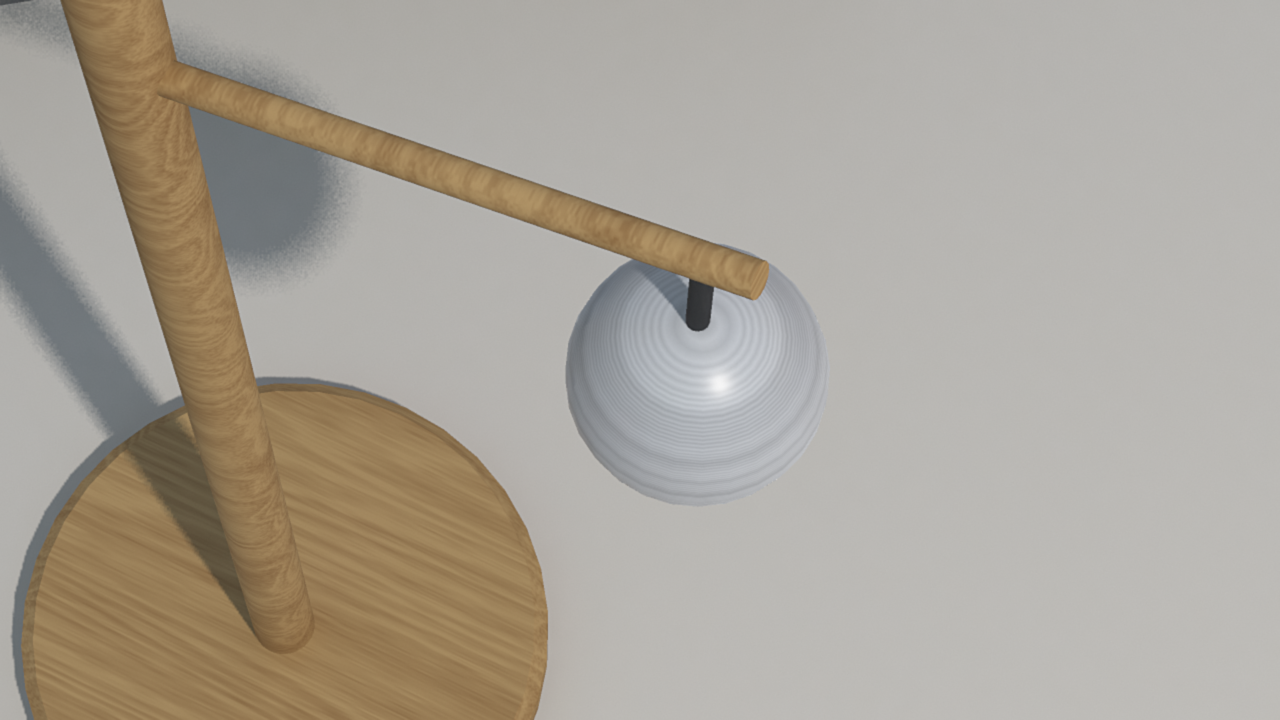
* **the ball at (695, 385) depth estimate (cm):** 45.3
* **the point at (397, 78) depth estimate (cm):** 79.2
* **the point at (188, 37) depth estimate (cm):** 79.4
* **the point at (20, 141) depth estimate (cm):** 78.4
